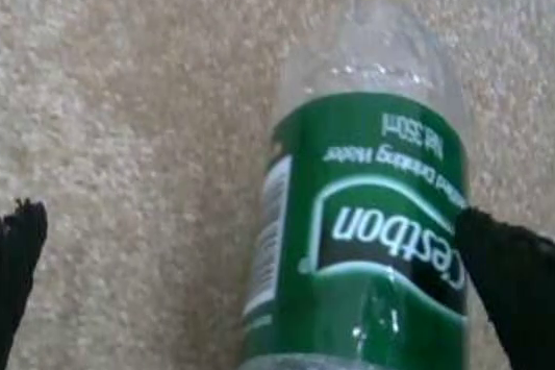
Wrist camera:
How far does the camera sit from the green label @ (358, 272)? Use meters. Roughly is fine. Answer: 0.11 m.
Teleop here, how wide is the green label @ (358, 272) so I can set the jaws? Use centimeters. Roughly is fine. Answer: 5 cm.
